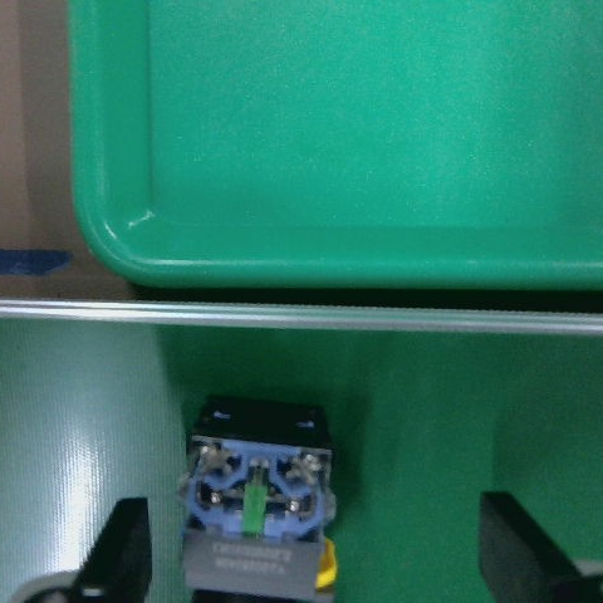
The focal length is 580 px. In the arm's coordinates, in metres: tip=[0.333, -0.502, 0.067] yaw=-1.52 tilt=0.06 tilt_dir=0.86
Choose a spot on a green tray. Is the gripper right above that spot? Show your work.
Green tray: at (288, 143)
Spot straight below the gripper: (310, 511)
Gap right in the image ≈ -0.005 m
Gap up in the image ≈ 0.111 m
Image right, in the arm's axes = (cos(yaw), sin(yaw)) = (cos(-1.52), sin(-1.52)) = (0.051, -0.999)
Image up, in the arm's axes = (-sin(yaw), cos(yaw)) = (0.999, 0.051)
Move = gap right × image right + gap up × image up = -0.005 × (0.051, -0.999) + 0.111 × (0.999, 0.051) = (0.111, 0.011) m
Goal = tip + move = (0.333, -0.502) + (0.111, 0.011) = (0.444, -0.491) m
Distance to move = √(0.111² + 0.011²) = 0.112 m
Lined up (within 0.02 m)? 0.112 ≥ 0.02, so no
